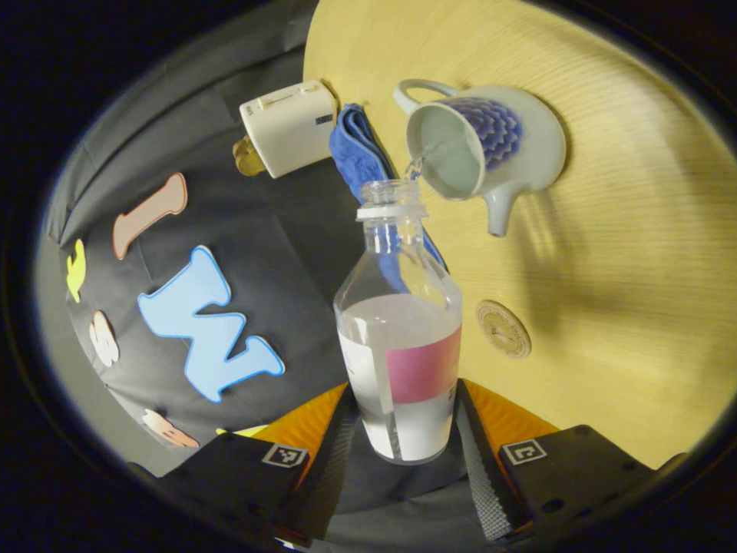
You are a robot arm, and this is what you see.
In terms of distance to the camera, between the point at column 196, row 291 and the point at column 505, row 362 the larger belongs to the point at column 196, row 291.
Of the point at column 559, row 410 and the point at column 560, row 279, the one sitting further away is the point at column 559, row 410.
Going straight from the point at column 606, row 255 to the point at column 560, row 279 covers 2.3 inches.
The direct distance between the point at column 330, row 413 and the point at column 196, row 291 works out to 23.0 inches.
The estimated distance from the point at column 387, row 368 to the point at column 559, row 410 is 13.2 inches.
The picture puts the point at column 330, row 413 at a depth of 4.1 inches.
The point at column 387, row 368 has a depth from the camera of 3.7 inches.
